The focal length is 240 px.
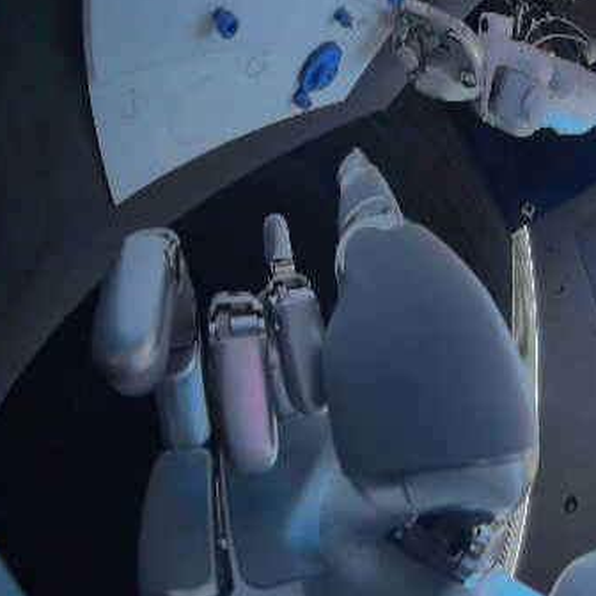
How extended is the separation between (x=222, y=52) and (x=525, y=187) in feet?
10.06

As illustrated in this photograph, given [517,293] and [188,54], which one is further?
[517,293]

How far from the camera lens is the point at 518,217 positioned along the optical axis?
75.26 inches

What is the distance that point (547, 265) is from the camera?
1.46 metres

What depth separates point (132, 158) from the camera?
156mm

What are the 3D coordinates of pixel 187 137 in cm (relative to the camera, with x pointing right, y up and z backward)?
(-10.3, 11.0, -18.6)

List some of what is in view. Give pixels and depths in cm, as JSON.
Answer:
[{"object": "board", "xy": [153, 110], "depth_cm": 13.4}]

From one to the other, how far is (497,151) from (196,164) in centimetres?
284.9

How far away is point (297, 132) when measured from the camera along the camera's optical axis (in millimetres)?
366

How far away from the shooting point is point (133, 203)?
8.08 inches

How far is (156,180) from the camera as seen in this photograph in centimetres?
21.1

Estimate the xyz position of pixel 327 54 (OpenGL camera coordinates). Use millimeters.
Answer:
(23, 209, -204)

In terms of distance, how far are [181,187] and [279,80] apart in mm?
144

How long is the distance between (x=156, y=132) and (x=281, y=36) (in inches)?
4.71

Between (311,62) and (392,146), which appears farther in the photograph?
(392,146)

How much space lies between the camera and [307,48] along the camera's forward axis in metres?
0.19

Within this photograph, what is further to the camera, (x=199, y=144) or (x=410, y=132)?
(x=410, y=132)

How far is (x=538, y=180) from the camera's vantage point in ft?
5.22
